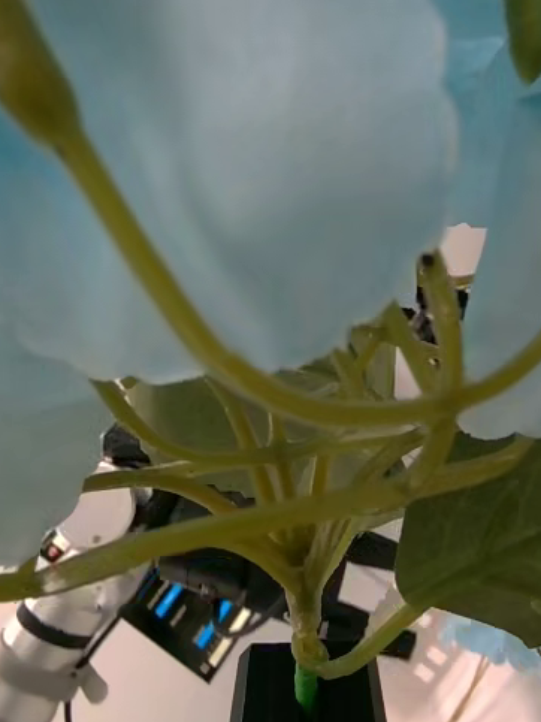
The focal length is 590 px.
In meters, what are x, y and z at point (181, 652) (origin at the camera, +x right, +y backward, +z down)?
(-0.260, -1.718, 0.857)

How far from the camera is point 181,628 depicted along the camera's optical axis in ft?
5.696

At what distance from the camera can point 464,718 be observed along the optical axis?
0.577 m

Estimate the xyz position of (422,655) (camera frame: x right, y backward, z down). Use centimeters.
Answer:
(17.5, -66.2, 34.0)

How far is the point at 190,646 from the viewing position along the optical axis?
1.719m

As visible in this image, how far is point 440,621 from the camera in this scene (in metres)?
0.658

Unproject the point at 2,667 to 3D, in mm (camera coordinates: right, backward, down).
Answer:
(-203, -448, 233)

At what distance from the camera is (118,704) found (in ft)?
7.654

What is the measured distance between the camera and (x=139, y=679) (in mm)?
2319

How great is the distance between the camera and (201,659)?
1.705 m

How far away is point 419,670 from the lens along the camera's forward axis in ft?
2.174

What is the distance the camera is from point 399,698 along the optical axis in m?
0.665
